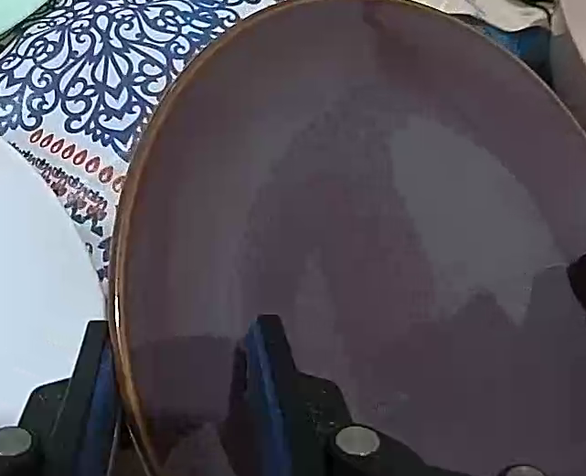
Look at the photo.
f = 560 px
Query: Is the spot at pixel (7,249) or is the spot at pixel (493,212) the farther one from the camera?
Result: The spot at pixel (493,212)
Query: Is the spot at pixel (520,7) or is the patterned cloth at pixel (62,43) the farther one from the camera?
Result: The spot at pixel (520,7)
Query: Is the spot at pixel (450,40) or is the spot at pixel (388,441) the farther one from the camera?
Result: The spot at pixel (450,40)
Query: Is the spot at pixel (99,394) or is the spot at pixel (446,322) the farther one from the camera?
Result: The spot at pixel (446,322)
Query: Judging from the image, how far is the patterned cloth at pixel (62,43) from the spot at pixel (446,322)? Answer in cm.
Result: 15.7 centimetres
Query: How far apart are the spot at pixel (520,7) and the spot at pixel (493,212) in real space, point to point? Answer in cm.
Result: 16.8 centimetres
Query: Estimate, in the real 3D scene, the distance from the spot at pixel (388,441) to the spot at pixel (99,394). Answer in cm.
Result: 5.1 centimetres
